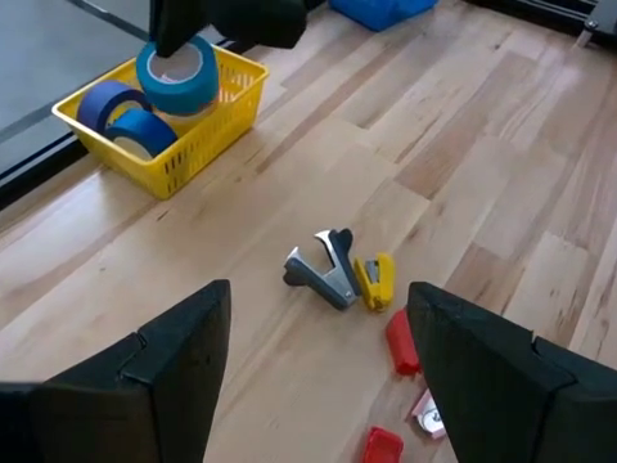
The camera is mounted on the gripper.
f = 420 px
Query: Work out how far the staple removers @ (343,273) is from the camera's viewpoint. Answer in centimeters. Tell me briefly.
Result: Along the camera's viewing axis, the staple removers @ (343,273) is 29.6 cm out.
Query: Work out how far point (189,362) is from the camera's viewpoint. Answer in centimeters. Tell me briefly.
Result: Along the camera's viewing axis, point (189,362) is 7.3 cm out.
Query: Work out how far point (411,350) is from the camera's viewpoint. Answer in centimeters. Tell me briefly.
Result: Along the camera's viewing axis, point (411,350) is 26.5 cm out.
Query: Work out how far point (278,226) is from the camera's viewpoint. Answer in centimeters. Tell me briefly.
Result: Along the camera's viewing axis, point (278,226) is 33.6 cm out.
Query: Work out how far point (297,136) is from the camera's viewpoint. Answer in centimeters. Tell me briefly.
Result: Along the camera's viewing axis, point (297,136) is 40.3 cm out.
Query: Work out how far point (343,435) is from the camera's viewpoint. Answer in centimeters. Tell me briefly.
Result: Along the camera's viewing axis, point (343,435) is 24.6 cm out.
